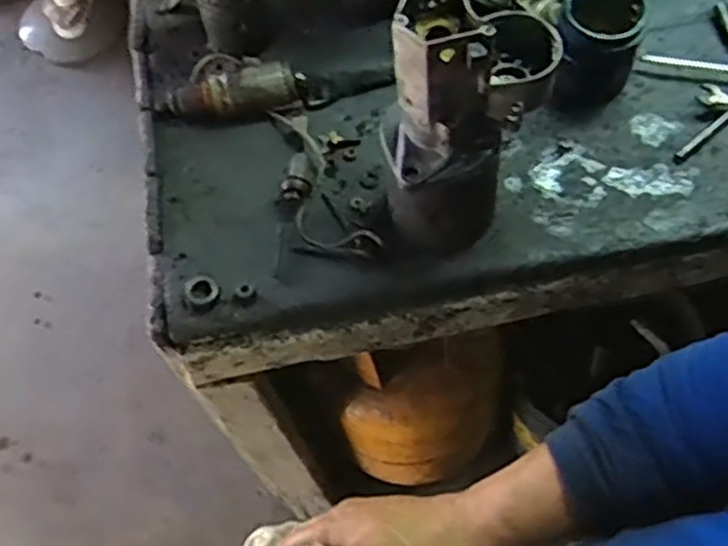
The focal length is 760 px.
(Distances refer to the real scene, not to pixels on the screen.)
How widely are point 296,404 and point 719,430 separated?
79.2cm

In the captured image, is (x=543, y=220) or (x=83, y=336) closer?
(x=543, y=220)

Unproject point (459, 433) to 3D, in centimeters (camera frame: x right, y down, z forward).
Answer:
(14.5, 24.3, 113.7)

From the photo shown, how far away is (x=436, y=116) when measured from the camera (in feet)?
2.084

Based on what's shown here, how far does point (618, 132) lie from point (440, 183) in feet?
0.912

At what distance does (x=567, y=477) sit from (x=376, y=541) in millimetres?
121

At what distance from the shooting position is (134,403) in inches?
64.04

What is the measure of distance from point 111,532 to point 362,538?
1.166 metres

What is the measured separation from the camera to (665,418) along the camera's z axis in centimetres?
43.6

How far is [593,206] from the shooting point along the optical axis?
31.05 inches

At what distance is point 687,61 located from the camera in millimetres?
842

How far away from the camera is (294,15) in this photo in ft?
3.077

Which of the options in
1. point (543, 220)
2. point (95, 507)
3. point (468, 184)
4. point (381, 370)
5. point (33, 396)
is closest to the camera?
point (468, 184)

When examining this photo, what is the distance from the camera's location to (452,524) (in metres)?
0.462

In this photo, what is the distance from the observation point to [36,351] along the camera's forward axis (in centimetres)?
173.6

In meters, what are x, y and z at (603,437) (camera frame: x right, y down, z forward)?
(0.145, 0.100, 0.450)

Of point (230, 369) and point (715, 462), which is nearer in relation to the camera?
point (715, 462)

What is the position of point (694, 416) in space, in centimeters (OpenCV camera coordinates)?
(19.2, 8.4, 42.8)

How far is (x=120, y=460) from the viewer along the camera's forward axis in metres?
1.553

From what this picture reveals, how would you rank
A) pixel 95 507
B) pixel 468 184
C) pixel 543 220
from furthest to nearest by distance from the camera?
pixel 95 507
pixel 543 220
pixel 468 184

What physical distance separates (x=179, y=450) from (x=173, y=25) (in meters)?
0.859

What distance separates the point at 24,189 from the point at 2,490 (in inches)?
34.24

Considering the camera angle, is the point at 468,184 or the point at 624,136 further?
the point at 624,136
